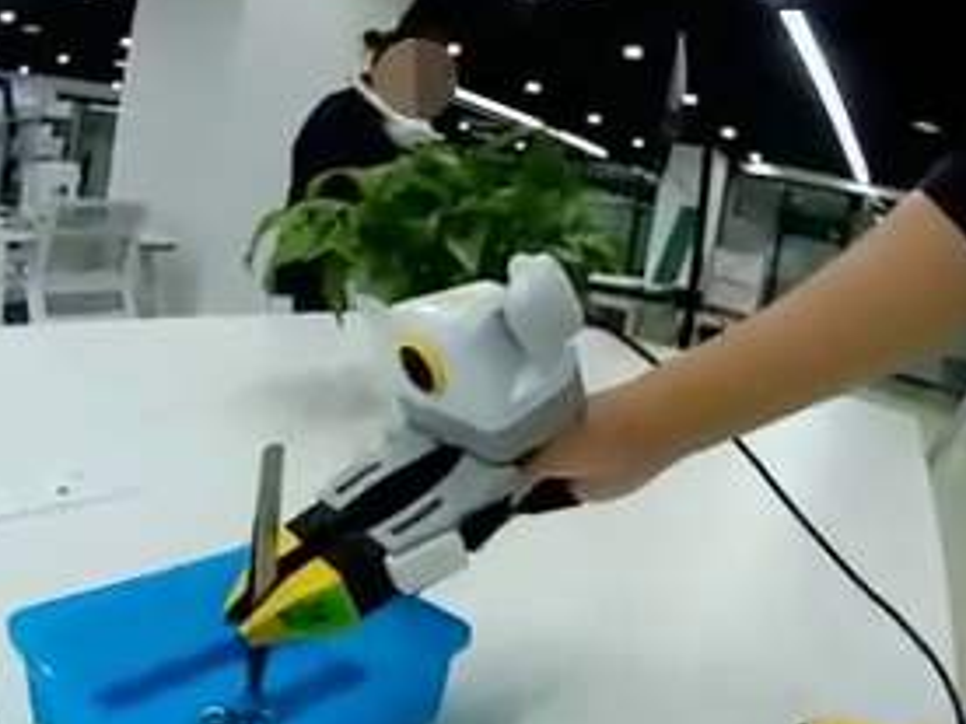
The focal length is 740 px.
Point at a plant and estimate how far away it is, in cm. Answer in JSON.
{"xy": [439, 218], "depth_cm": 70.1}
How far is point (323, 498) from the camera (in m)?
0.34
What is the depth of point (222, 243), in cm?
315.3
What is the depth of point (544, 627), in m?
0.42
